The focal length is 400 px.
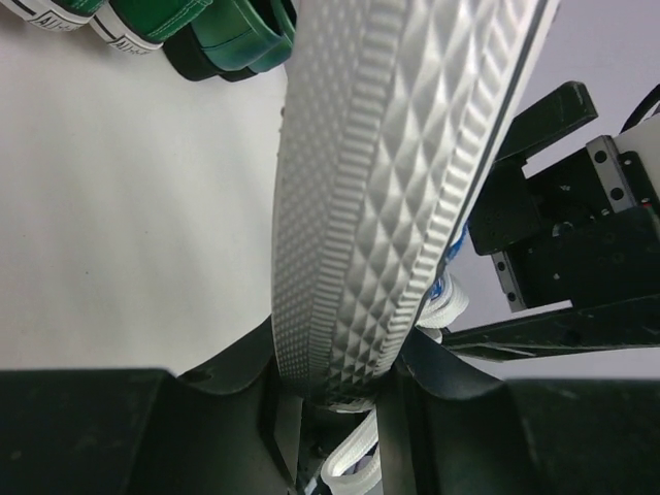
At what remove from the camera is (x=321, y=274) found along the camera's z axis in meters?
0.065

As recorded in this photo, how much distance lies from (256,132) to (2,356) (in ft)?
1.270

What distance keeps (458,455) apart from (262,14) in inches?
17.20

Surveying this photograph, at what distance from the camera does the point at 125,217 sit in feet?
0.960

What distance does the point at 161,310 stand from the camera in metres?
0.300

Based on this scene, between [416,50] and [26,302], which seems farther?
[26,302]

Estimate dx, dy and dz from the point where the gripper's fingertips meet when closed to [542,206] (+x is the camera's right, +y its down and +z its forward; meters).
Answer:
(0.117, -0.043, 0.078)

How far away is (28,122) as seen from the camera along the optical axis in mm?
244

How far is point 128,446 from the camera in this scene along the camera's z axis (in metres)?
0.032

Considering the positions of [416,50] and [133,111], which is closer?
[416,50]

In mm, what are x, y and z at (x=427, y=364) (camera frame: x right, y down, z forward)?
(18, 23, 79)

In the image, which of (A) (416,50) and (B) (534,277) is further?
(B) (534,277)

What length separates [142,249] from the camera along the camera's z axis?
30.0cm

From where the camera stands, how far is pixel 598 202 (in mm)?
206

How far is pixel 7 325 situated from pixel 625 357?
0.734 metres

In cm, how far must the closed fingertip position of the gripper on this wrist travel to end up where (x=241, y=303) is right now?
26.4

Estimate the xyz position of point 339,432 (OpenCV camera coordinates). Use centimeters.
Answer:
(0.5, 18.8, 40.9)

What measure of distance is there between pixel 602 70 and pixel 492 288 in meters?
0.354

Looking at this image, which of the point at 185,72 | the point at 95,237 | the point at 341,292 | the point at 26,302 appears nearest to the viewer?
the point at 341,292

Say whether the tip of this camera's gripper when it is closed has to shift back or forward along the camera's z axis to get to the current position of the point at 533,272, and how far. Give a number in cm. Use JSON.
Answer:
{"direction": "forward", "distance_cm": 8.2}

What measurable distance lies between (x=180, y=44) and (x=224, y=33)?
0.147ft

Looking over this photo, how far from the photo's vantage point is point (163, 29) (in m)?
0.286

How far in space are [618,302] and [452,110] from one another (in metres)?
0.180

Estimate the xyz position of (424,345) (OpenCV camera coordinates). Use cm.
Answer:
(2.0, 2.2, 9.1)

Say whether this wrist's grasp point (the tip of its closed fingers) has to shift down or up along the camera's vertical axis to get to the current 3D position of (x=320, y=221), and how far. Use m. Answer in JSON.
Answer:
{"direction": "up", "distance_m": 0.023}

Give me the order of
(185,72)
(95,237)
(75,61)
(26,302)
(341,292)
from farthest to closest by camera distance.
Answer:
(185,72)
(75,61)
(95,237)
(26,302)
(341,292)

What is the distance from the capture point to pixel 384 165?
0.177ft
